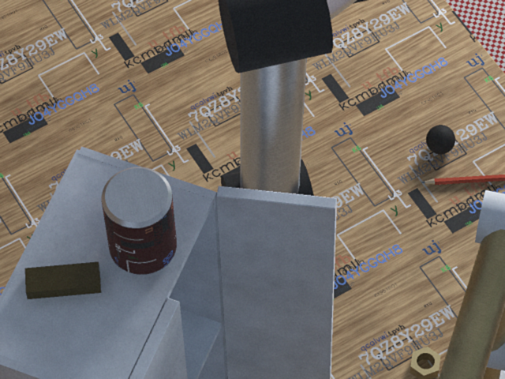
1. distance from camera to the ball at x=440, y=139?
3.00 meters
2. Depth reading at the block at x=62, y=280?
2.23 meters
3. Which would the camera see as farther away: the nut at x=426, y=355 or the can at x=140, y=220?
the nut
